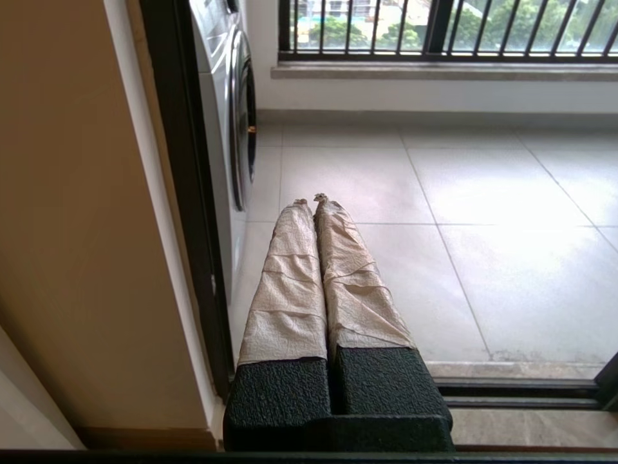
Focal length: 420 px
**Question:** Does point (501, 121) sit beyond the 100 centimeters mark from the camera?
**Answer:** yes

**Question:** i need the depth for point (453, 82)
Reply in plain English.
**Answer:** The estimated depth of point (453, 82) from the camera is 220 centimeters.

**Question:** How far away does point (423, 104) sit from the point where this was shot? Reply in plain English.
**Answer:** Point (423, 104) appears at a camera distance of 226 centimeters.

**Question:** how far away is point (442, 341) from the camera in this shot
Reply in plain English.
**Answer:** The photo places point (442, 341) at a depth of 123 centimeters.

